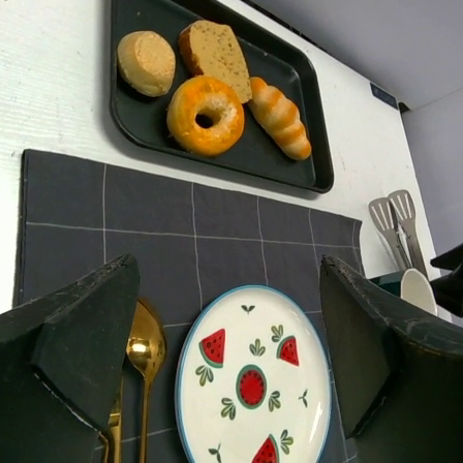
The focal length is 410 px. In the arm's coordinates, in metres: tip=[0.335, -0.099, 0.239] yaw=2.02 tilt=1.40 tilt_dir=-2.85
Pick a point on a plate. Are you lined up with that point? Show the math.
Plate: at (253, 379)
Going straight down, the gripper lands at: (37, 338)
Gap right in the image ~ 0.213 m
Gap up in the image ~ -0.016 m
Image right, in the arm's axes = (cos(yaw), sin(yaw)) = (cos(2.02), sin(2.02)) = (-0.434, 0.901)
Image up, in the arm's axes = (-sin(yaw), cos(yaw)) = (-0.901, -0.434)
Move = gap right * image right + gap up * image up = 0.213 * (-0.434, 0.901) + (-0.016) * (-0.901, -0.434) = (-0.078, 0.199) m
Goal = tip + move = (0.335, -0.099) + (-0.078, 0.199) = (0.257, 0.100) m
Length of the move = sqrt((-0.078)**2 + 0.199**2) = 0.214 m
Lined up (within 0.02 m)? 0.214 >= 0.02, so no
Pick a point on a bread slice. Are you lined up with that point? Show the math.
Bread slice: at (210, 47)
Going straight down, the gripper lands at: (37, 338)
Gap right in the image ~ 0.112 m
Gap up in the image ~ 0.354 m
Image right, in the arm's axes = (cos(yaw), sin(yaw)) = (cos(2.02), sin(2.02)) = (-0.434, 0.901)
Image up, in the arm's axes = (-sin(yaw), cos(yaw)) = (-0.901, -0.434)
Move = gap right * image right + gap up * image up = 0.112 * (-0.434, 0.901) + 0.354 * (-0.901, -0.434) = (-0.368, -0.053) m
Goal = tip + move = (0.335, -0.099) + (-0.368, -0.053) = (-0.033, -0.152) m
Length of the move = sqrt((-0.368)**2 + (-0.053)**2) = 0.372 m
Lined up (within 0.02 m)? 0.372 >= 0.02, so no
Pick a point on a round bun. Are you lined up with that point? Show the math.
Round bun: at (145, 57)
Going straight down, the gripper lands at: (37, 338)
Gap right in the image ~ 0.028 m
Gap up in the image ~ 0.267 m
Image right, in the arm's axes = (cos(yaw), sin(yaw)) = (cos(2.02), sin(2.02)) = (-0.434, 0.901)
Image up, in the arm's axes = (-sin(yaw), cos(yaw)) = (-0.901, -0.434)
Move = gap right * image right + gap up * image up = 0.028 * (-0.434, 0.901) + 0.267 * (-0.901, -0.434) = (-0.253, -0.091) m
Goal = tip + move = (0.335, -0.099) + (-0.253, -0.091) = (0.082, -0.190) m
Length of the move = sqrt((-0.253)**2 + (-0.091)**2) = 0.269 m
Lined up (within 0.02 m)? 0.269 >= 0.02, so no
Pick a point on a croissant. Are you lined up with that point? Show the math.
Croissant: at (274, 111)
Going straight down, the gripper lands at: (37, 338)
Gap right in the image ~ 0.215 m
Gap up in the image ~ 0.310 m
Image right, in the arm's axes = (cos(yaw), sin(yaw)) = (cos(2.02), sin(2.02)) = (-0.434, 0.901)
Image up, in the arm's axes = (-sin(yaw), cos(yaw)) = (-0.901, -0.434)
Move = gap right * image right + gap up * image up = 0.215 * (-0.434, 0.901) + 0.310 * (-0.901, -0.434) = (-0.373, 0.059) m
Goal = tip + move = (0.335, -0.099) + (-0.373, 0.059) = (-0.038, -0.040) m
Length of the move = sqrt((-0.373)**2 + 0.059**2) = 0.378 m
Lined up (within 0.02 m)? 0.378 >= 0.02, so no
